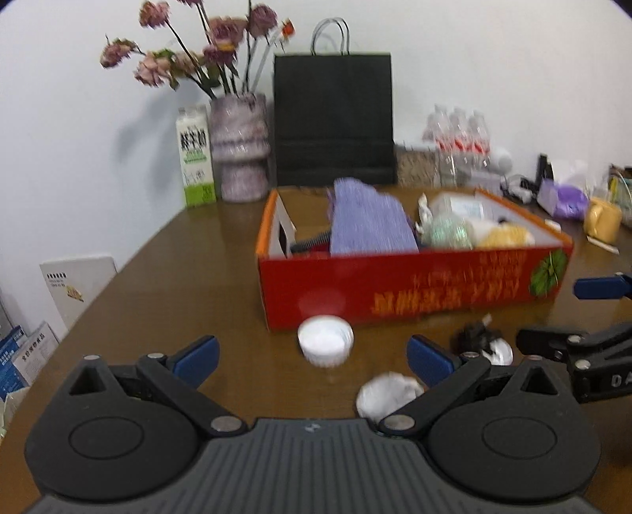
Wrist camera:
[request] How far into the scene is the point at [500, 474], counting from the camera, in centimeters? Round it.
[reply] about 4 centimeters
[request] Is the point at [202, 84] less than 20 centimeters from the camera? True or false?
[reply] false
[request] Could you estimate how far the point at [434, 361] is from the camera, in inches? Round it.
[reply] about 4 inches
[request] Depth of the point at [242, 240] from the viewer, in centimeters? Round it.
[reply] about 44 centimeters
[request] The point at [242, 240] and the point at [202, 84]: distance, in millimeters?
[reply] about 368 millimeters
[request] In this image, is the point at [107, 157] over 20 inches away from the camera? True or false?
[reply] true
